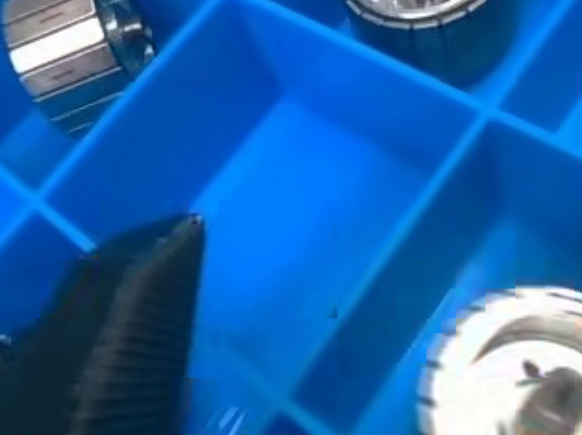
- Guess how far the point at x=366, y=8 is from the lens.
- 13.8 cm.
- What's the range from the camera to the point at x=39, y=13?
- 15.3 cm.
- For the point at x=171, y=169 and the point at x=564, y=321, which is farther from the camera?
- The point at x=171, y=169.
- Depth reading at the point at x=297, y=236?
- 14.3 cm.
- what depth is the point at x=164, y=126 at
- 14.0 cm.
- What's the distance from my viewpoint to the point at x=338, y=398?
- 11.4 cm.
